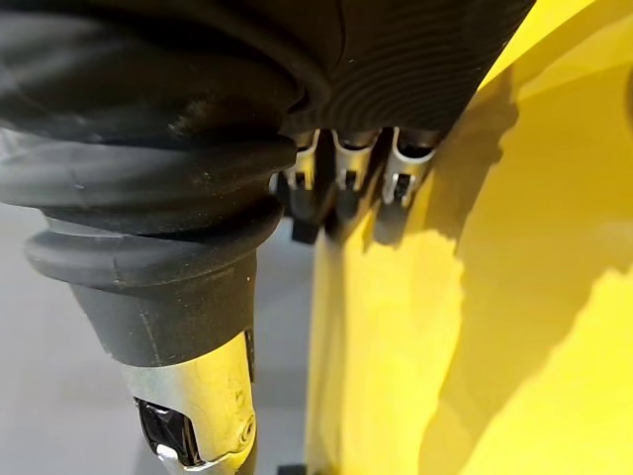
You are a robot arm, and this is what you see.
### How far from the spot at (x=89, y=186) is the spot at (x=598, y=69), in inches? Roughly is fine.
5in or so.

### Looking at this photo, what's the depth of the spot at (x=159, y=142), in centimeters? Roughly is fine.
It's 5cm away.

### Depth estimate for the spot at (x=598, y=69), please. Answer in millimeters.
Estimated at 90mm.

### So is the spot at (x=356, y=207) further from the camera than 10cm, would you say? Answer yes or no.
Yes.

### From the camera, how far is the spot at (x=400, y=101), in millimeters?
About 83mm from the camera.

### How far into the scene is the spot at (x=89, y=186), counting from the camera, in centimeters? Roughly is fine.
Around 4cm.

